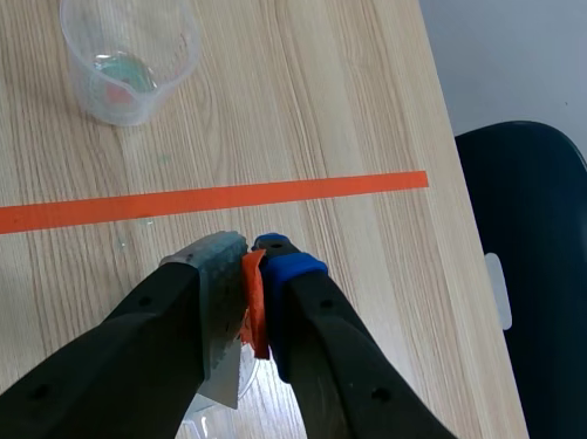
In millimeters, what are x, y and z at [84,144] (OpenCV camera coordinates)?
(-171, -61, 377)

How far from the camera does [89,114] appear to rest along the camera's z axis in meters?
0.382

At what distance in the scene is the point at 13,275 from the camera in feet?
1.090

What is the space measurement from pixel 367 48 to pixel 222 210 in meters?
0.277

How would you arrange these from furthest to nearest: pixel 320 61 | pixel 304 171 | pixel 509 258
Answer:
pixel 509 258 > pixel 320 61 > pixel 304 171

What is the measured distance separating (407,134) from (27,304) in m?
0.429

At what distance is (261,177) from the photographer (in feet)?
1.468

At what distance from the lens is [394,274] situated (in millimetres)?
498

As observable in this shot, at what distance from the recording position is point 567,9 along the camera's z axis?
2.891 feet

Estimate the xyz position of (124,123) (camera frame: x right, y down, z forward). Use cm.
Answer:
(-14.1, -8.0, 38.6)

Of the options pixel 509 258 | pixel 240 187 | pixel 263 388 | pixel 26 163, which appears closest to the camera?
pixel 26 163

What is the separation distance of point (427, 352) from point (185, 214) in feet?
0.983

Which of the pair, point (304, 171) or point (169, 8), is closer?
point (169, 8)

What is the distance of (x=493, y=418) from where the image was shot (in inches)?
20.67

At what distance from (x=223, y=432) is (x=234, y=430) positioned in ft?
0.034

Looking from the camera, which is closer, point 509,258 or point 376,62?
point 376,62

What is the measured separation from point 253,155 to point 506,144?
352mm

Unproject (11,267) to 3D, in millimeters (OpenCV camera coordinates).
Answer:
(-208, 35, 333)

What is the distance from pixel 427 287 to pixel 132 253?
32.0cm

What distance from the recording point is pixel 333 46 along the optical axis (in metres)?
0.526

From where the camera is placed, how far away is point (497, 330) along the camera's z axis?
556 millimetres

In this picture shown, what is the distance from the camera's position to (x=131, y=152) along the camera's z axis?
0.394 metres

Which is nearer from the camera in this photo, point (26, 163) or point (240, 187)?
point (26, 163)
